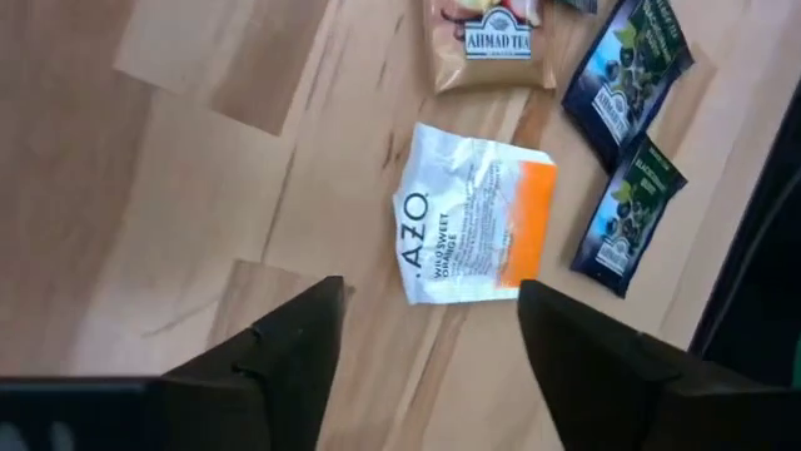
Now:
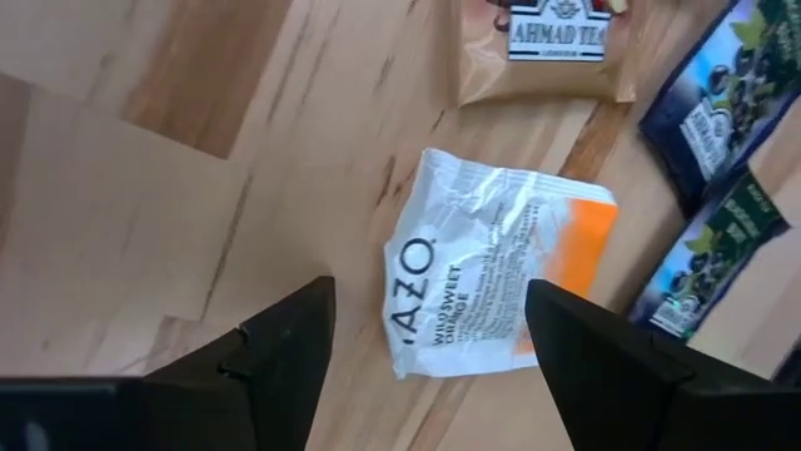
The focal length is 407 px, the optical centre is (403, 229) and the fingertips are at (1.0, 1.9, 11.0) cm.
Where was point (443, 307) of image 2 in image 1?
[439, 246]
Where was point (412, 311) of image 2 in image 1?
[416, 249]
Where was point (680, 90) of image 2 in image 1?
[586, 78]
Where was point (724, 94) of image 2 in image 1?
[617, 80]
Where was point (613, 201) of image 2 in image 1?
[553, 162]
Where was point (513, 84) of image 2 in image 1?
[472, 76]
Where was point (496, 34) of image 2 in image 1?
[456, 42]
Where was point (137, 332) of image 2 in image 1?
[215, 276]
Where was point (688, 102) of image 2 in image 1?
[594, 86]
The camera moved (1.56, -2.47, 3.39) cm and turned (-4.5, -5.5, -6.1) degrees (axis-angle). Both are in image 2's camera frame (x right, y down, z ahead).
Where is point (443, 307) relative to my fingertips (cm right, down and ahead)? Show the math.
Same point in image 1: (439, 246)
Lens distortion: small
Corrected for the turn = (439, 246) rotated by (4.5, 5.5, 6.1) degrees = (478, 220)
Shift in y = 220 − 307 = -87 px
Pixels from centre = 220 − 229 = -9 px
Depth = (focal length × move down − pixels from centre × move ahead) ÷ shift = (407 × (-2.47) − (-9) × 3.39) ÷ (-87) = (-1005.29 − (-30.51)) ÷ (-87) = -974.78 ÷ (-87) = 11.2 cm
Right of the camera = (x − centre x) × depth ÷ focal length = (443 − 403) × 11.2 ÷ 407 = 1.1 cm
Down from the camera = (y − centre y) × depth ÷ focal length = (307 − 229) × 11.2 ÷ 407 = 2.1 cm
From the fingertips = (right, down, depth) − fingertips = (1.1, 2.1, 11.2) − (1.0, 1.9, 11.0) = (0.1, 0.2, 0.2) cm
Between the fingers? yes
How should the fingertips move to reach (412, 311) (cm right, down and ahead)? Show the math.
Same point in image 1: (416, 249)
Lens distortion: small
Corrected for the turn = (416, 249) rotated by (4.5, 5.5, 6.1) degrees = (455, 220)
Shift in y = 220 − 311 = -91 px
Pixels from centre = 220 − 229 = -9 px
Depth = (focal length × move down − pixels from centre × move ahead) ÷ shift = (407 × (-2.47) − (-9) × 3.39) ÷ (-91) = (-1005.29 − (-30.51)) ÷ (-91) = -974.78 ÷ (-91) = 10.7 cm
Right of the camera = (x − centre x) × depth ÷ focal length = (412 − 403) × 10.7 ÷ 407 = 0.2 cm
Down from the camera = (y − centre y) × depth ÷ focal length = (311 − 229) × 10.7 ÷ 407 = 2.2 cm
From the fingertips = (right, down, depth) − fingertips = (0.2, 2.2, 10.7) − (1.0, 1.9, 11.0) = (-0.8, 0.3, -0.3) cm
Between the fingers? yes
